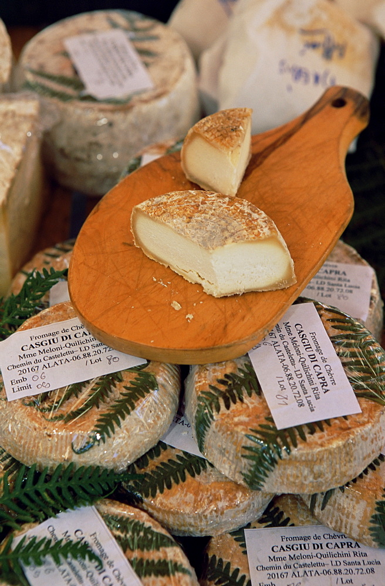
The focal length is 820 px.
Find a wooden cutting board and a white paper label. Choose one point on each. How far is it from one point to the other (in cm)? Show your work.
Wooden cutting board: at (181, 305), depth: about 45.6 cm
White paper label: at (301, 371), depth: about 45.2 cm
Difference across the image: about 7.6 cm
Depth difference = 45.6 - 45.2 = 0.4 cm
Distance = sqrt(difference across the image^2 + depth difference^2) = sqrt(7.6^2 + 0.4^2) = 7.6 cm
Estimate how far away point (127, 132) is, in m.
0.671
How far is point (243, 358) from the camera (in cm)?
46.2
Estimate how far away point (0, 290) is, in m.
0.585
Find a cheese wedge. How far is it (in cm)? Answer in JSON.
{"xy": [214, 242], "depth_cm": 44.4}
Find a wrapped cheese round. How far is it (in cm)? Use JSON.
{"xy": [108, 121], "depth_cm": 66.0}
